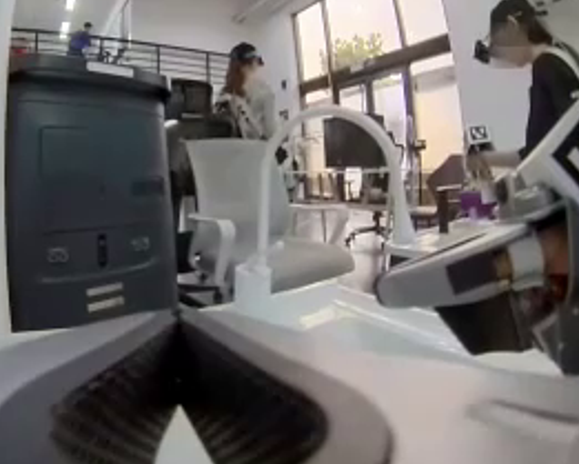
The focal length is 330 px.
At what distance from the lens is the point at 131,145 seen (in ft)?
2.586

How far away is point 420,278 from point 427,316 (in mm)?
407

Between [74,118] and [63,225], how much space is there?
264 millimetres

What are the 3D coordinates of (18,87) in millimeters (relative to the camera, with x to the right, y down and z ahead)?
(-583, -305, 521)

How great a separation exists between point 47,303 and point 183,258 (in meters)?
0.750

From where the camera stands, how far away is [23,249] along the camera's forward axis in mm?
590

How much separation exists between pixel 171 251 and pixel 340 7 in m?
6.672

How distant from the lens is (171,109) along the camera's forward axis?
1245mm

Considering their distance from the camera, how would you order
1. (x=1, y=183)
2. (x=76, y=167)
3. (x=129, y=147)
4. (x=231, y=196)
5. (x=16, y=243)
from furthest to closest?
(x=231, y=196) > (x=129, y=147) > (x=76, y=167) > (x=16, y=243) > (x=1, y=183)

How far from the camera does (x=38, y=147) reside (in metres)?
0.583

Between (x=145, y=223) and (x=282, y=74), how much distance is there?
22.273 ft

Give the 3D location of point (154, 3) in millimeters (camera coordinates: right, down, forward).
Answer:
(-2277, -4244, 4894)

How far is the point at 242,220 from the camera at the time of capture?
1416 millimetres

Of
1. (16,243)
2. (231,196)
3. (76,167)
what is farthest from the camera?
(231,196)

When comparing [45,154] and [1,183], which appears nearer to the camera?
[1,183]

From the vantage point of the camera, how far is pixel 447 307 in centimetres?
22.7

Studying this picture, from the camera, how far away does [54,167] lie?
2.033 feet

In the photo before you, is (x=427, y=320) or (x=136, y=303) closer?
(x=427, y=320)

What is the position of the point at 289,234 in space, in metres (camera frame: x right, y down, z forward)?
(0.001, 0.011, 1.610)

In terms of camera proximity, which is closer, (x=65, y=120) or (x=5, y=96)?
(x=5, y=96)

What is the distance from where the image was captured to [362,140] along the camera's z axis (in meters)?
2.971

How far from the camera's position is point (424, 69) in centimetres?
504.2

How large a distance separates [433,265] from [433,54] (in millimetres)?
5775
